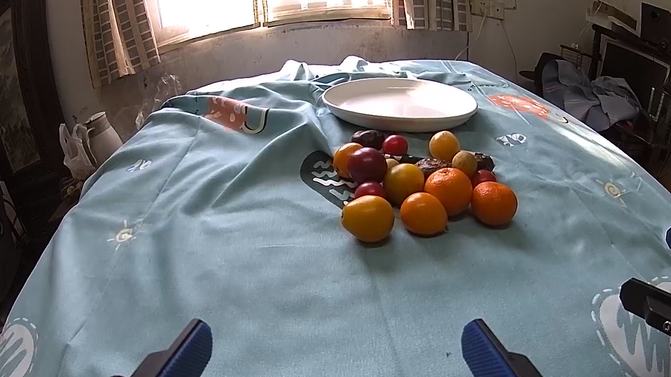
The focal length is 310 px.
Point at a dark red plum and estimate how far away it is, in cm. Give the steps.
Position in the image: (367, 164)
Edges: (347, 166), (387, 166)
Apparent span = 387 - 347 = 40 px
Actual span ≈ 3.9 cm
Depth = focal length · actual span / apparent span = 310 · 3.9 / 40 = 30.2 cm
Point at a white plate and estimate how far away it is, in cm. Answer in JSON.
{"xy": [399, 104], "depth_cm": 50.3}
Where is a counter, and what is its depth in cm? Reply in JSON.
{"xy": [235, 266], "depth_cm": 24.2}
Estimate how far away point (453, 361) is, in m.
0.159
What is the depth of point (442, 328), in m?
0.182
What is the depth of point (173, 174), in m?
0.366
